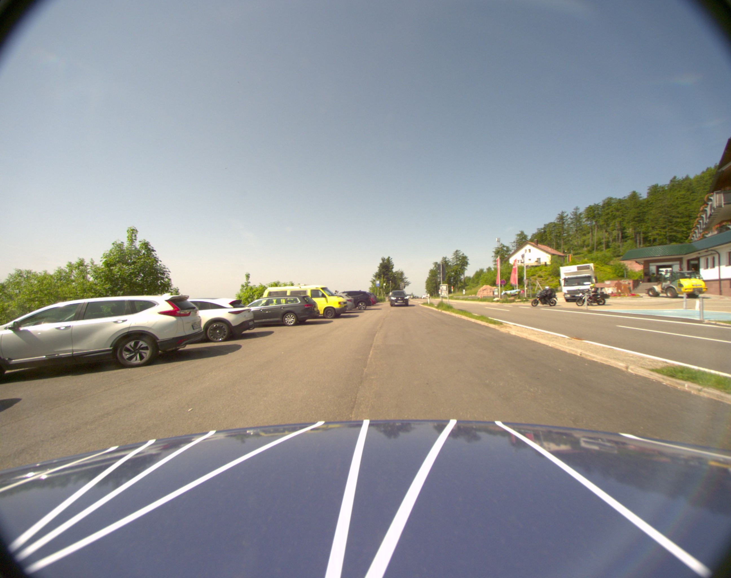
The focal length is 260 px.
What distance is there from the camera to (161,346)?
592 cm

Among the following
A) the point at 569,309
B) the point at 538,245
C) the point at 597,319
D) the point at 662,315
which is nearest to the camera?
the point at 597,319

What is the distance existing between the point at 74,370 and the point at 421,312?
16.9 m

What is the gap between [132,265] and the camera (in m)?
12.3

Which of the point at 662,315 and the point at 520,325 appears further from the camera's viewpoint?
the point at 662,315

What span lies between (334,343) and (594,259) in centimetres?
8239

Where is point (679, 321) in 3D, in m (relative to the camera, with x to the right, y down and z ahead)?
(14.59, 1.38, 11.98)

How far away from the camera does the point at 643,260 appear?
33.4 m

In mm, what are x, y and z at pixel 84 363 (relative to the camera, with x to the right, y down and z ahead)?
(-6028, 1529, 5474)

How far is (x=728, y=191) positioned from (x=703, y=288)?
932cm

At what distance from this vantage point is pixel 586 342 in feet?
24.4

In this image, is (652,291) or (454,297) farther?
(454,297)

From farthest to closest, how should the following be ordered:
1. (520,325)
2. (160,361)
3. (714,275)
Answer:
(714,275)
(520,325)
(160,361)

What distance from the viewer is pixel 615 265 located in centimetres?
5627

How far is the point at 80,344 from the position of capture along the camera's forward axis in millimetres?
5500

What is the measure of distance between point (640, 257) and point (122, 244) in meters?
49.0

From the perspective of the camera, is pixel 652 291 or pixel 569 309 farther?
pixel 652 291

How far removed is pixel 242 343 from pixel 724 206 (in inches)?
1603

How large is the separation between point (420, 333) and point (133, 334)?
8207 mm

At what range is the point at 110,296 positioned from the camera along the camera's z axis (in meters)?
11.3

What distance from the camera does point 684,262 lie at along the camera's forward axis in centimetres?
3023

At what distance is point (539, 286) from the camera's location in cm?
5546

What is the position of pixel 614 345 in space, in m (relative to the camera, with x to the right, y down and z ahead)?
(6.86, 1.46, 7.10)
